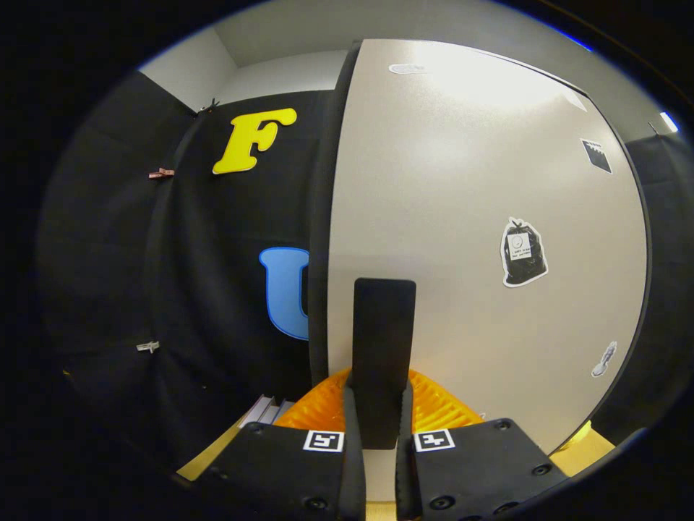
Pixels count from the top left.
The range from the camera to the door at (484, 216) is 0.13 m.
The direct distance between point (289, 265) and the door at (484, 216) works out to 0.53 m.
Out of point (289, 265) and the black bag at (523, 253), the one further from the camera is point (289, 265).
Point (295, 234) is at a depth of 0.62 m.
Point (351, 147) lies at roughly 0.15 m from the camera.
The 3D distance between point (351, 147) and the black bag at (523, 253) comes to 0.15 m.
